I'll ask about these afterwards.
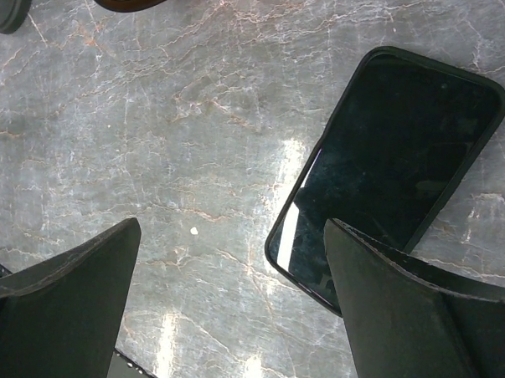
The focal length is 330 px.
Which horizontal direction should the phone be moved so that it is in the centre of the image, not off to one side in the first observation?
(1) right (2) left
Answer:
2
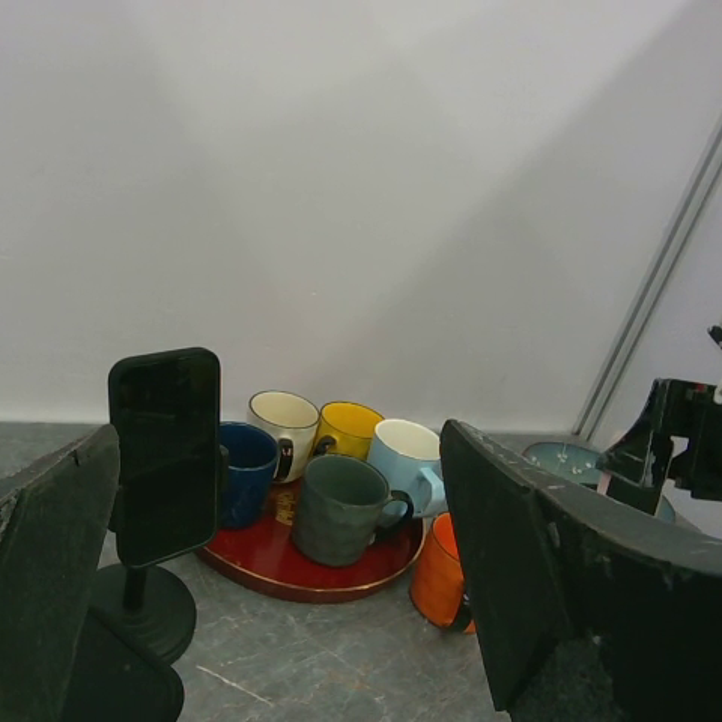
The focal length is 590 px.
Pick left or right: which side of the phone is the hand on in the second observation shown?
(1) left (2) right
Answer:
2
